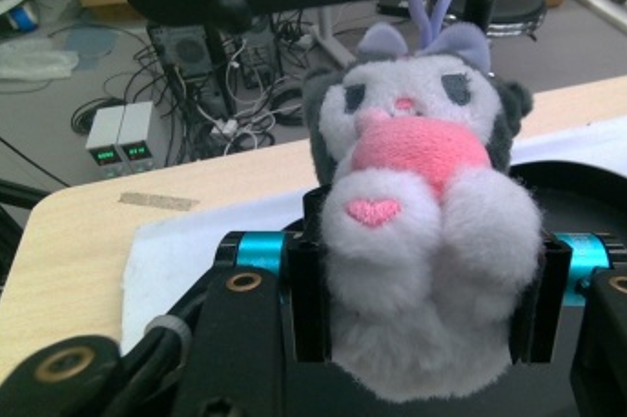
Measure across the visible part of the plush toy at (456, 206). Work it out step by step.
Actual span ≈ 3.8 cm
Opposite edges: (321, 219), (530, 200)
Span in the image = √((530 − 321)² + (219 − 200)²) = 210 px
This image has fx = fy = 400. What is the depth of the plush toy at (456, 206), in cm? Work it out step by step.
Depth = focal length × actual span ÷ span in the image = 400 × 3.8 ÷ 210 = 7.2 cm
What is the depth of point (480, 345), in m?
0.074
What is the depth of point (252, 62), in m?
1.487
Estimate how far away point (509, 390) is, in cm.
20.8
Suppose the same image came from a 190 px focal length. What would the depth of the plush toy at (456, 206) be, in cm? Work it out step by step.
Depth = focal length × actual span ÷ span in the image = 190 × 3.8 ÷ 210 = 3.4 cm
